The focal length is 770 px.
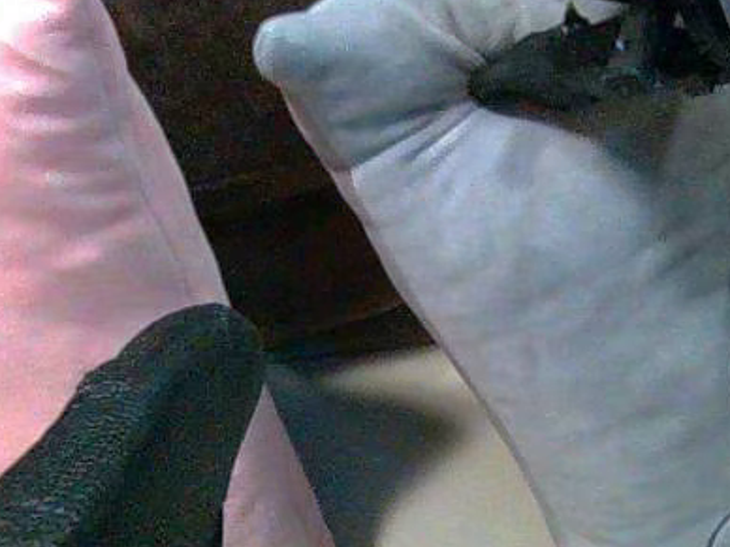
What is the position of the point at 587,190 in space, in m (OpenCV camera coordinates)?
(0.090, -0.033, 0.305)

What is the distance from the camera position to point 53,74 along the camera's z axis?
25.3cm

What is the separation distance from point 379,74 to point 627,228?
0.12 metres

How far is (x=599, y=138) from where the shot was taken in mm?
299

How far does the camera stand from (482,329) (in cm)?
34.1

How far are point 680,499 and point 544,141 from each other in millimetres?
193

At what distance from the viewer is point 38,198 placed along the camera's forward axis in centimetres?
26.4

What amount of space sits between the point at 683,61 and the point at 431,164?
0.10 m

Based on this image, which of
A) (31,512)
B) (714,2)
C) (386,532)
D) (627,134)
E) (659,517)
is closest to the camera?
(31,512)

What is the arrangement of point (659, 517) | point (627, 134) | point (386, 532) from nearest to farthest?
point (627, 134), point (659, 517), point (386, 532)

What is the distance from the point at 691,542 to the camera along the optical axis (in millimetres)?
371

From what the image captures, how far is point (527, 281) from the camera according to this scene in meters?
0.32

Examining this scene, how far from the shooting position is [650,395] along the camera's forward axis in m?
0.34

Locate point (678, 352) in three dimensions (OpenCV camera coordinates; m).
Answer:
(0.140, 0.035, 0.332)

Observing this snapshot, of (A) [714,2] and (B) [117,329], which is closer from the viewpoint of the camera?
(A) [714,2]

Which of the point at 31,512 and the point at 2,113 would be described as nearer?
the point at 31,512

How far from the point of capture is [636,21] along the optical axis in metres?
0.22

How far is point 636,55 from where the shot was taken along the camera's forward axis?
224 millimetres

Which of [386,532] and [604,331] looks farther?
[386,532]

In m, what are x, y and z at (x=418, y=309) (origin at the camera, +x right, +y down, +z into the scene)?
(0.025, 0.017, 0.355)

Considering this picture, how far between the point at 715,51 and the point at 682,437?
0.20m

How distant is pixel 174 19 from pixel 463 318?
0.583 feet
